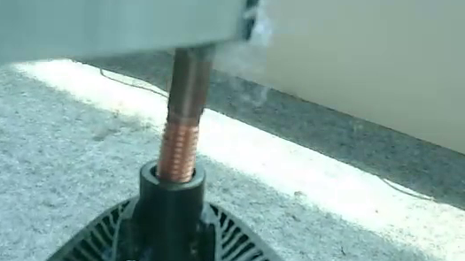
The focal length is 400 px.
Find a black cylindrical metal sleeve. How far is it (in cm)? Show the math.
Pixel: (166, 216)
Endpoints: (136, 225), (197, 230)
Size in the image = √((197 - 136)² + (230 - 225)²) = 61 px
Physical size ≈ 1.7 cm
Distance from the camera = focal length · physical size / size in the image = 400 · 1.7 / 61 = 11.1 cm
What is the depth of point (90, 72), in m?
0.51
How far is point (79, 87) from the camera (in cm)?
47.1
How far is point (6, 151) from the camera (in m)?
0.35
